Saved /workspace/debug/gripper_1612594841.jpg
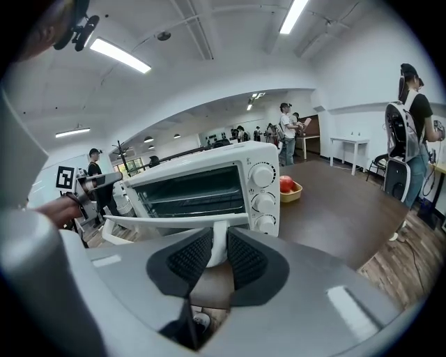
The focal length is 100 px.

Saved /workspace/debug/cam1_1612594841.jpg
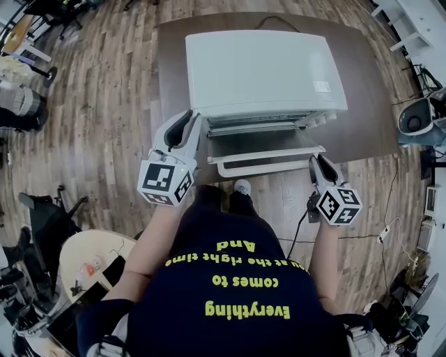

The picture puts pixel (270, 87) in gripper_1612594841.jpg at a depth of 2.13m.
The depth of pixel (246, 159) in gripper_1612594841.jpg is 0.19m.
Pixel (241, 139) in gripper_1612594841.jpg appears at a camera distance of 4.39m.
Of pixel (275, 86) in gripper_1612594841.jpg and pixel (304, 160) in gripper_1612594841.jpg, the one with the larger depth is pixel (304, 160) in gripper_1612594841.jpg.
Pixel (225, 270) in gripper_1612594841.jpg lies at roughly 0.22m from the camera.
